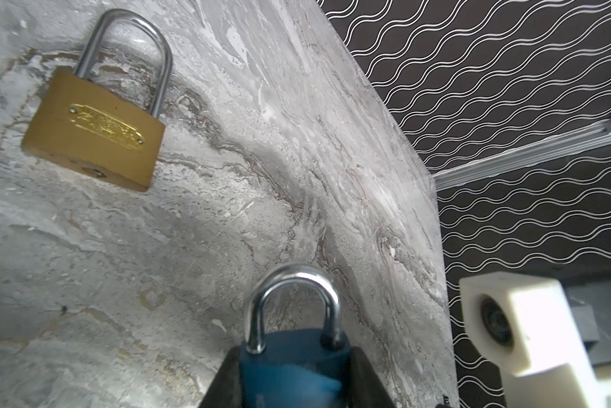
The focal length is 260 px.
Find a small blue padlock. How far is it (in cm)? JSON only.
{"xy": [294, 365], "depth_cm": 7.9}
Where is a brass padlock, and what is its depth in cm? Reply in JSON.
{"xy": [88, 130], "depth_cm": 13.9}
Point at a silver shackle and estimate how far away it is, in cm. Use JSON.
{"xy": [114, 15], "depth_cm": 17.4}
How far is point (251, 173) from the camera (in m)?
0.240
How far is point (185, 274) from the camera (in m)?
0.177
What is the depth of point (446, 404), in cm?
47.2
